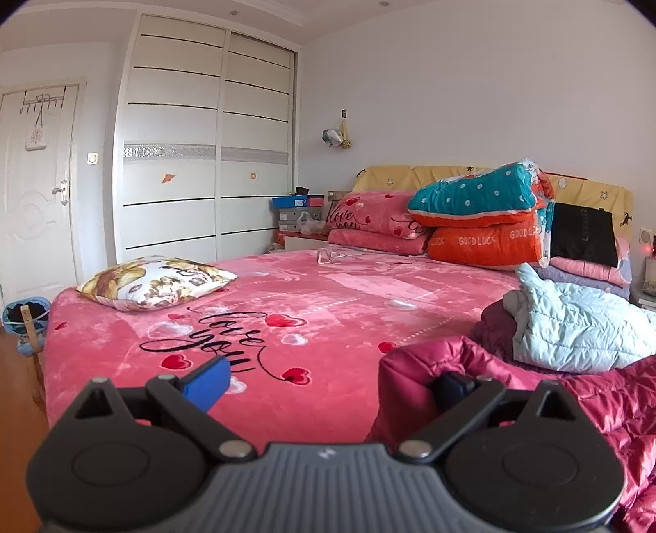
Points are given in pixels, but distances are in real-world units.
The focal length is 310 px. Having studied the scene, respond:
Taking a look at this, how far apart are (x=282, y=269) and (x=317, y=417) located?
33.04 inches

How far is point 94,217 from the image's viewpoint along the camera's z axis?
1849 millimetres

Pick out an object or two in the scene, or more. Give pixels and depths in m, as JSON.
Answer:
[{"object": "patterned pillow", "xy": [156, 281], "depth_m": 0.646}, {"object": "wardrobe", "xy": [205, 164], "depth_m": 2.150}, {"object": "pale blue jacket", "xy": [574, 324], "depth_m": 0.338}, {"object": "pink bedspread", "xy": [287, 328], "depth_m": 0.618}]

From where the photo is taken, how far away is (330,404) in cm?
38.3

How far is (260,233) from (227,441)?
2697 millimetres

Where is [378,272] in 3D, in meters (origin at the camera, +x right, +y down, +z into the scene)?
(0.199, -0.056, 1.152)

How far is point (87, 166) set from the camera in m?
1.713

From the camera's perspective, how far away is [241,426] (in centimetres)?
32.9

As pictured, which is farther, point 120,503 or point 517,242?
point 517,242

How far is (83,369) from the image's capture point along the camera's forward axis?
382 millimetres

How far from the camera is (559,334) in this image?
33.9cm

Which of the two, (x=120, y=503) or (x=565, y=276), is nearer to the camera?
(x=120, y=503)

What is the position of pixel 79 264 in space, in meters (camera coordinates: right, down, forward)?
(-1.948, -0.178, 1.832)

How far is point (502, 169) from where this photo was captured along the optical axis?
3.449 ft

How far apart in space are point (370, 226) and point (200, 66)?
1971 millimetres

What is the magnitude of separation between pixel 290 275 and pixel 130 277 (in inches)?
21.83

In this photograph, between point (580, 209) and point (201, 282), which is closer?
point (201, 282)

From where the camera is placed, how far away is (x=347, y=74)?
2.140 metres
